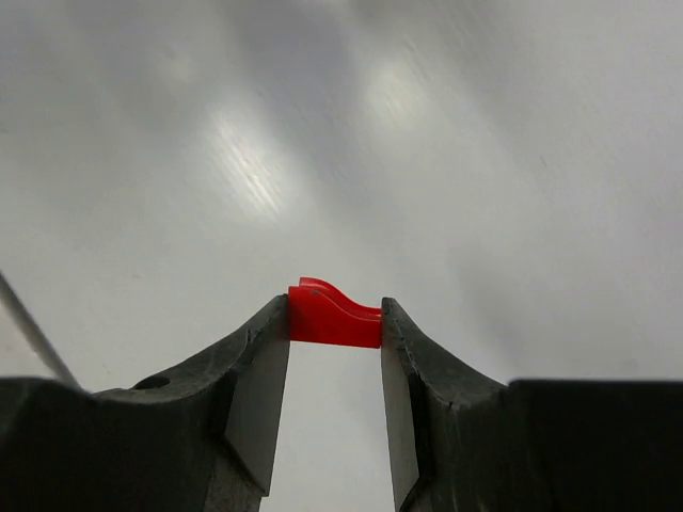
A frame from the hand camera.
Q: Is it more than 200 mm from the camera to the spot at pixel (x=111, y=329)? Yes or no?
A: Yes
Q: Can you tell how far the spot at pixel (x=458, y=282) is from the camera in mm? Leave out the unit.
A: 301
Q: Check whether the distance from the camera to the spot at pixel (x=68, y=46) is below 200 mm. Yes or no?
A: No
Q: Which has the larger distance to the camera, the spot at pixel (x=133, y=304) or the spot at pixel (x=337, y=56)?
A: spot at pixel (x=133, y=304)
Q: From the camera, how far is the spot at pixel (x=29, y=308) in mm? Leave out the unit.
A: 359
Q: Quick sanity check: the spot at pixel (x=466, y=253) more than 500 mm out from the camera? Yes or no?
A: No
